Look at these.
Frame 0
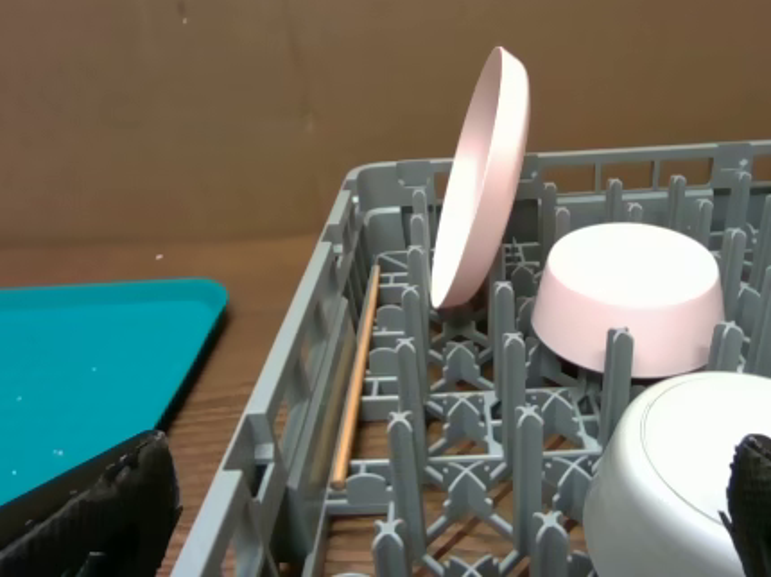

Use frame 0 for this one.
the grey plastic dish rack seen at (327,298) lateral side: left
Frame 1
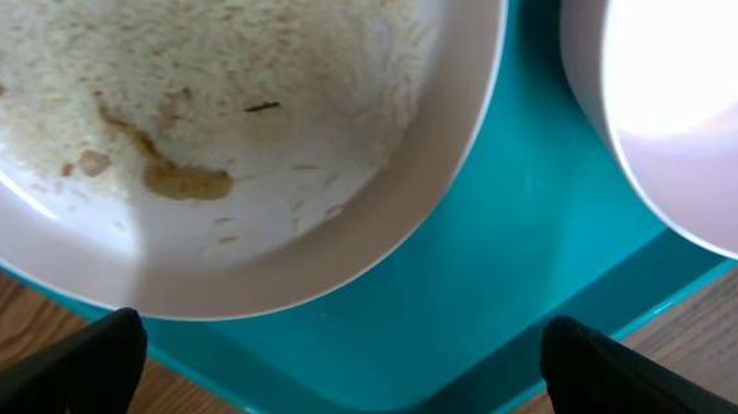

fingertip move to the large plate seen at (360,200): 0.6 cm to the right; 0.4 cm up; 5.7 cm forward
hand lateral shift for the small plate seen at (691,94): 10.8 cm to the right
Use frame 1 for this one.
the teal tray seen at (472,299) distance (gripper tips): 8.9 cm
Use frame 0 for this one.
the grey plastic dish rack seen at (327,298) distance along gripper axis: 22.6 cm
